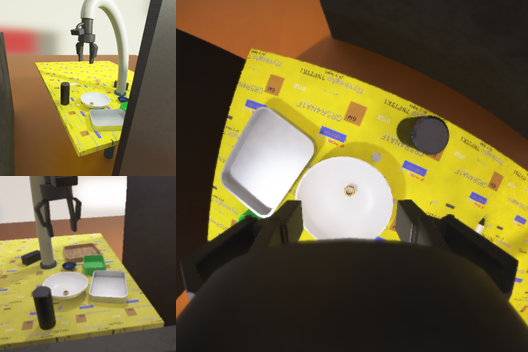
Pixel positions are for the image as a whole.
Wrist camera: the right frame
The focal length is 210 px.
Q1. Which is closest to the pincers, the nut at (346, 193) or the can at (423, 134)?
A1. can

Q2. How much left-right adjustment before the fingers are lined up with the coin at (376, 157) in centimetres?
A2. 5.1 right

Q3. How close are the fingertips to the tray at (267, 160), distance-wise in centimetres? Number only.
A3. 32.6

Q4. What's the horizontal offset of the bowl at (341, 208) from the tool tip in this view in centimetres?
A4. 1.5 left

